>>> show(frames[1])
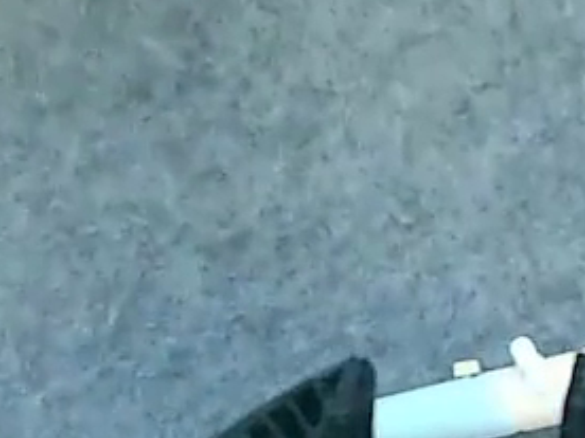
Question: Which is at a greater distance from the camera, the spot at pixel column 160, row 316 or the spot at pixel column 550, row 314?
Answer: spot at pixel column 160, row 316

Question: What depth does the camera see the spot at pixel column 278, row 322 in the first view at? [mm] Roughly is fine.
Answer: 211

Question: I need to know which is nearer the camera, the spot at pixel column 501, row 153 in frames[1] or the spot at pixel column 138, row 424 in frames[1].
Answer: spot at pixel column 501, row 153 in frames[1]

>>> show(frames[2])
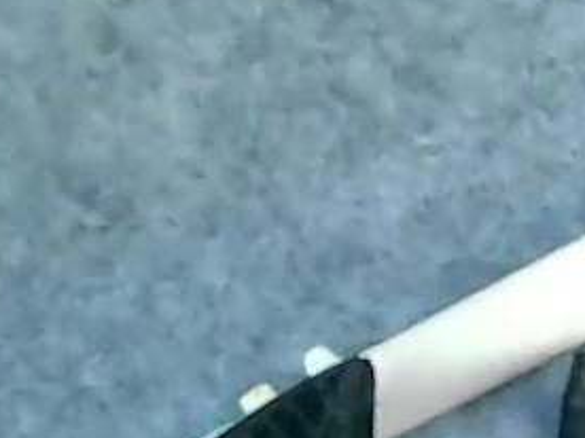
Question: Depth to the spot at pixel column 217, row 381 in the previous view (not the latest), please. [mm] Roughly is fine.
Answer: 218

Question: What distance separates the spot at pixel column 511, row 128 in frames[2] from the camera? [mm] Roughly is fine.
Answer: 121

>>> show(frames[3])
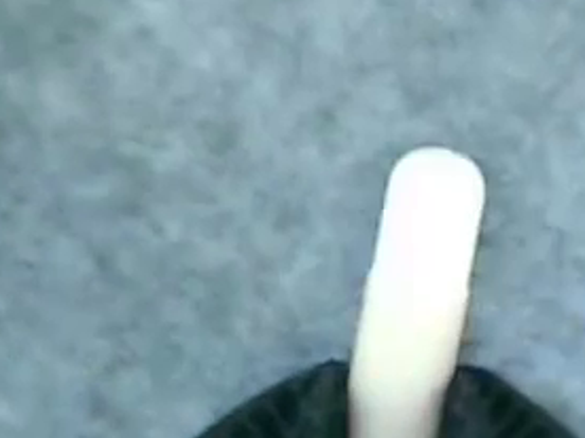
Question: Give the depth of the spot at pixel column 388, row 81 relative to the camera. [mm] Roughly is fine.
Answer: 113

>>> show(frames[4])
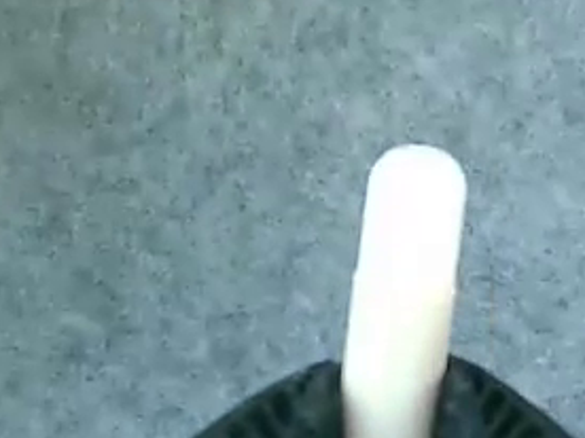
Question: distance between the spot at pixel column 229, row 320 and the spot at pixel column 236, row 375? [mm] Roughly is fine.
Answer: 14

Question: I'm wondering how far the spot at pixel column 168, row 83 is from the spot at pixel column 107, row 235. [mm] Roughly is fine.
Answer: 43

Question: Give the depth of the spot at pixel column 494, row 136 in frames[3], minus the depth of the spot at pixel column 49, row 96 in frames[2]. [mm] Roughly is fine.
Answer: -31

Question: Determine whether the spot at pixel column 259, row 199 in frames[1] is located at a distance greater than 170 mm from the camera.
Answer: Yes.

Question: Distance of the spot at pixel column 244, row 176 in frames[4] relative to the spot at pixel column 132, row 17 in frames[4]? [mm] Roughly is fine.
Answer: 49

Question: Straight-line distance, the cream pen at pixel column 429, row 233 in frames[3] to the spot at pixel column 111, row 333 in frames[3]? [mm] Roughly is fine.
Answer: 49

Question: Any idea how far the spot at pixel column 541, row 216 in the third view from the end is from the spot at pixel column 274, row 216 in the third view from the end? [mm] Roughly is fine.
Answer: 37

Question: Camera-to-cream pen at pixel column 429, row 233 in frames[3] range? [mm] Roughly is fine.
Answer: 111

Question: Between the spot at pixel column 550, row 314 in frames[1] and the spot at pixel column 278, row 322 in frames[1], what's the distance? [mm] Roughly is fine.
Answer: 61

